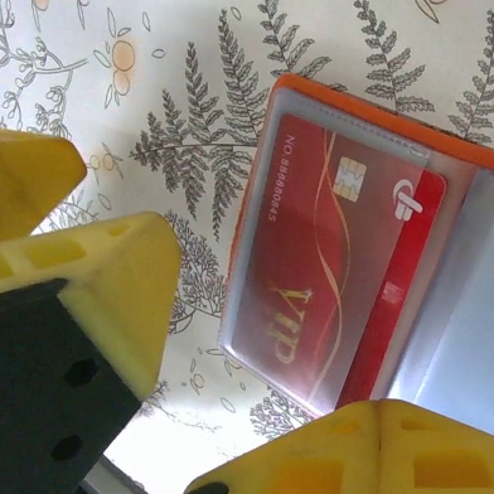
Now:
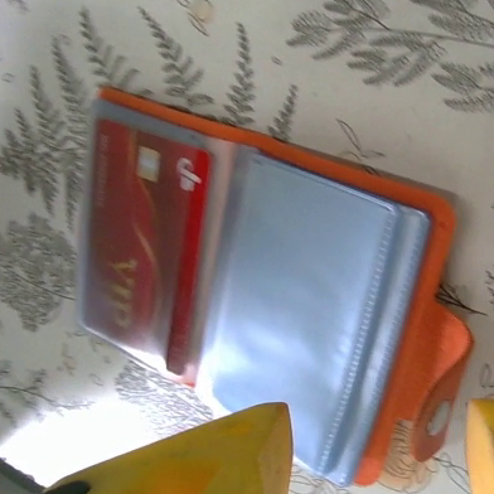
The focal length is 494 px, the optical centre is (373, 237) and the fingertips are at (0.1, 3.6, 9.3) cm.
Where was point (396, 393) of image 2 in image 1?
out of view
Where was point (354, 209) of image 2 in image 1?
out of view
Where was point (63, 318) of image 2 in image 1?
[195, 332]
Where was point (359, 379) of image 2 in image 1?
out of view
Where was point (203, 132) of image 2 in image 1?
[428, 150]
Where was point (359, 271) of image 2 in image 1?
out of view
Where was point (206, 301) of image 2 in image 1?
[402, 354]
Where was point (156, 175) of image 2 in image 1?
[357, 194]
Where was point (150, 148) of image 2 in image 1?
[355, 159]
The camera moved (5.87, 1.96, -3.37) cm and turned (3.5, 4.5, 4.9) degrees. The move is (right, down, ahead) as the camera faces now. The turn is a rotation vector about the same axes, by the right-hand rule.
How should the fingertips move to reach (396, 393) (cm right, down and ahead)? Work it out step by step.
Match in image 1: out of view, so can't triangulate
Estimated depth ≈ 15.0 cm
Right of the camera = (x − centre x) × depth ÷ focal length = (396 − 373) × 15.0 ÷ 494 = 0.7 cm
Down from the camera = (y − centre y) × depth ÷ focal length = (393 − 237) × 15.0 ÷ 494 = 4.7 cm
Offset = (right, down, depth) − fingertips = (0.7, 4.7, 15.0) − (0.1, 3.6, 9.3) = (0.6, 1.1, 5.7) cm
If I closed now, would that point be between the fingertips? no
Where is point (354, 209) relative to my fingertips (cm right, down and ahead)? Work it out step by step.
Match in image 1: out of view, so can't triangulate
Estimated depth ≈ 14.1 cm
Right of the camera = (x − centre x) × depth ÷ focal length = (354 − 373) × 14.1 ÷ 494 = -0.5 cm
Down from the camera = (y − centre y) × depth ÷ focal length = (209 − 237) × 14.1 ÷ 494 = -0.8 cm
Offset = (right, down, depth) − fingertips = (-0.5, -0.8, 14.1) − (0.1, 3.6, 9.3) = (-0.6, -4.4, 4.8) cm
If I closed now, would that point be between the fingertips? no
